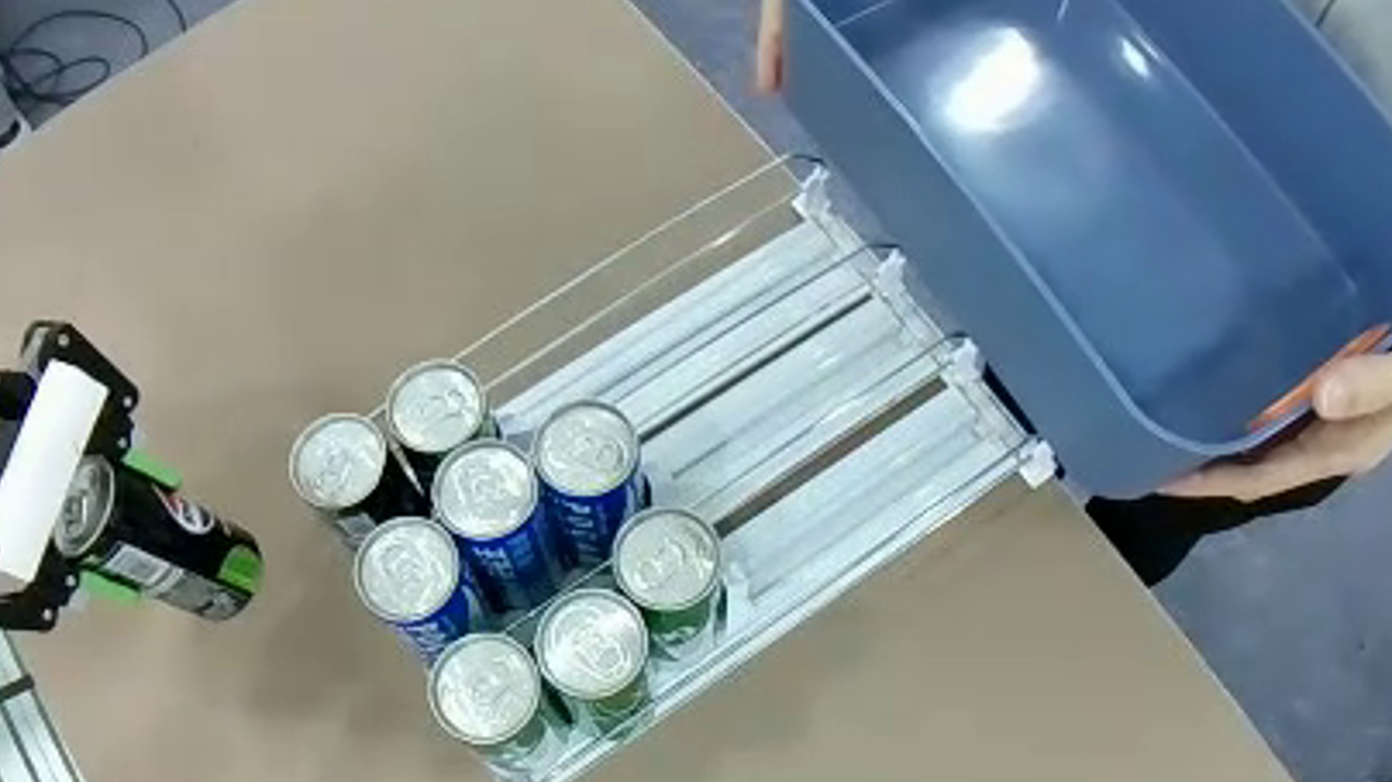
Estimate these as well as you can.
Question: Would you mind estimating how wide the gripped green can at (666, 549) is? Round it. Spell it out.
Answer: five centimetres

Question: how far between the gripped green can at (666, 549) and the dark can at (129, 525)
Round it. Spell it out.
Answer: twenty-five centimetres

